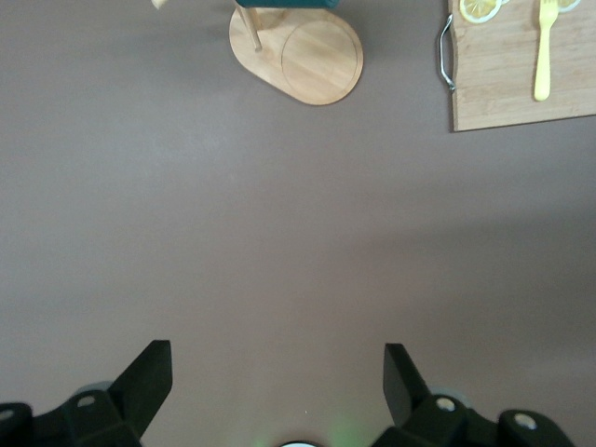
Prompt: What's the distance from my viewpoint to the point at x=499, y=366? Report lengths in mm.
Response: ~667 mm

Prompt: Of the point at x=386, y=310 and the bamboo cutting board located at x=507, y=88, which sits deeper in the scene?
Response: the point at x=386, y=310

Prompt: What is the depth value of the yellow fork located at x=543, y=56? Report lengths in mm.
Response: ~547 mm

